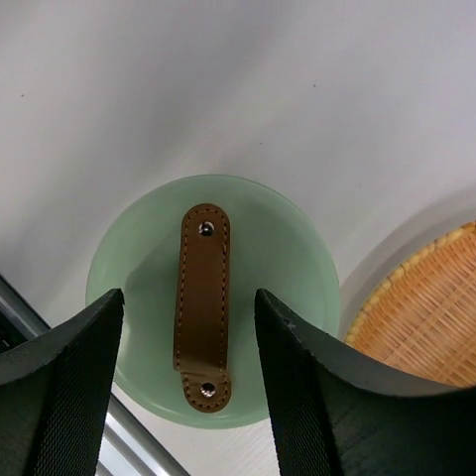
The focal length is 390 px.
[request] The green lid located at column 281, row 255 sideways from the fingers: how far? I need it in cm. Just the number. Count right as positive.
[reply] 4
